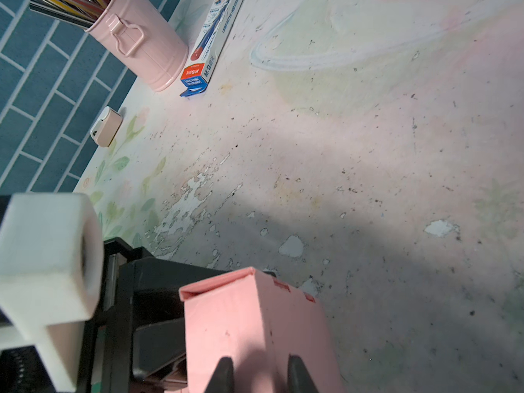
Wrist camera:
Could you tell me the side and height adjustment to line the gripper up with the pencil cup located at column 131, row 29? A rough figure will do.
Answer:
17 cm to the left / 15 cm up
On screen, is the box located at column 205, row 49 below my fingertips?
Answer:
no
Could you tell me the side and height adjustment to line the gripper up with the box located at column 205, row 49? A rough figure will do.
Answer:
7 cm to the left / 12 cm up
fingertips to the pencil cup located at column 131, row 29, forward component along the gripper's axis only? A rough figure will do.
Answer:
37 cm
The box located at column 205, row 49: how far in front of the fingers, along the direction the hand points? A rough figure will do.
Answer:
37 cm
